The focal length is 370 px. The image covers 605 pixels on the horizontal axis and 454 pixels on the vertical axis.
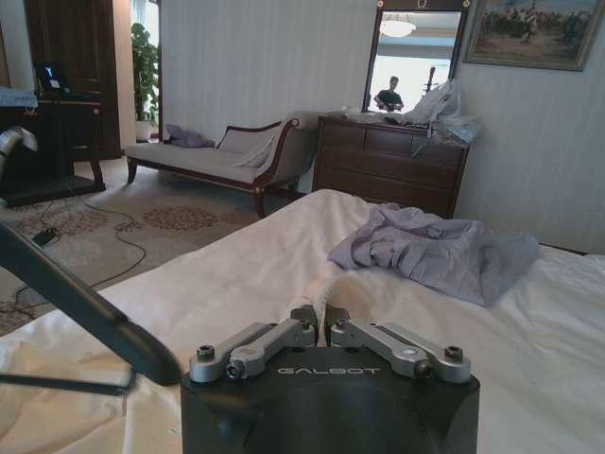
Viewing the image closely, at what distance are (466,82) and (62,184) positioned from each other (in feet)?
10.88

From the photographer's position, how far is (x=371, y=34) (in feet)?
9.77

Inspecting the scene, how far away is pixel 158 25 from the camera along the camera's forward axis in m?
3.81

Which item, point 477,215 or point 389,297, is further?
point 477,215

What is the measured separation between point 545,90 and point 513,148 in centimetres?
43.6

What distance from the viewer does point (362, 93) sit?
3.13 m

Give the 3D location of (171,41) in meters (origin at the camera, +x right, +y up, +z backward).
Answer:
(-1.295, 1.941, -3.794)

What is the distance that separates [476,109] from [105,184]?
3264mm

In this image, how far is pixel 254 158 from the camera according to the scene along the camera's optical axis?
3.00 m

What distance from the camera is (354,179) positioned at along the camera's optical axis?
290.9 centimetres

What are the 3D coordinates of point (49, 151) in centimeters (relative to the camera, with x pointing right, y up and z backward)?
(-199.6, 62.8, -296.7)

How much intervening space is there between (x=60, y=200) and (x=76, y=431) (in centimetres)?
304.5

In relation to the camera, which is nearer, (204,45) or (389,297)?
(389,297)

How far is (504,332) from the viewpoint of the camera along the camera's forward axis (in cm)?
71.2

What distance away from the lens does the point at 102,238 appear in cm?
234.6

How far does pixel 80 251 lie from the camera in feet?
7.08

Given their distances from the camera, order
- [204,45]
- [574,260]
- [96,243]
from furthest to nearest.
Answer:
1. [204,45]
2. [96,243]
3. [574,260]

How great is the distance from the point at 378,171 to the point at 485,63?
3.609 ft

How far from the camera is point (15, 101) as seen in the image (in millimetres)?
2522

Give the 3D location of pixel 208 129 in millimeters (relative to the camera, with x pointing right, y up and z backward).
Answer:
(-934, 1056, -3889)

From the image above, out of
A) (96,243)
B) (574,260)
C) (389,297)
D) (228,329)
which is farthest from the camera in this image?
(96,243)

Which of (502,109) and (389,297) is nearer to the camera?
(389,297)

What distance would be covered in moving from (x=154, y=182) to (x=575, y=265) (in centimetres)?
353.1
